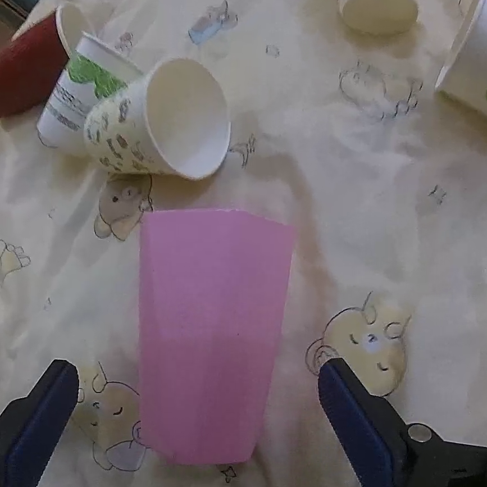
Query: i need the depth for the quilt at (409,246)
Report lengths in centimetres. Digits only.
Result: 14.2
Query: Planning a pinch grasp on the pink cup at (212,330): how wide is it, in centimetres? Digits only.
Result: 5.4
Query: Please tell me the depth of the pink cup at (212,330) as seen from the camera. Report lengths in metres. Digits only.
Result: 0.119
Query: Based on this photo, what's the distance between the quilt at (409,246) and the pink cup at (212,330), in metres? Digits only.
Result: 0.103
